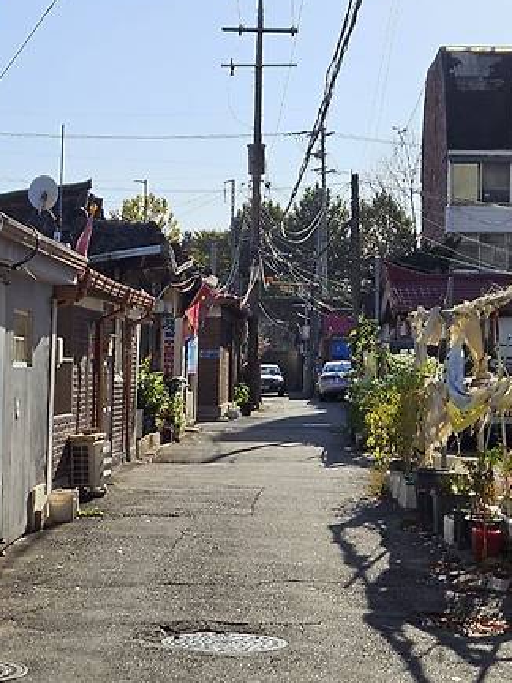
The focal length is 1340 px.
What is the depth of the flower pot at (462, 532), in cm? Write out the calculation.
Opposite edges: (461, 510), (462, 549)
Physical size ≈ 37.2 cm
Size in the image = √((462 - 461)² + (549 - 510)²) = 39 px
Depth = focal length · physical size / size in the image = 1340 · 37.2 / 39 = 1278.2 cm
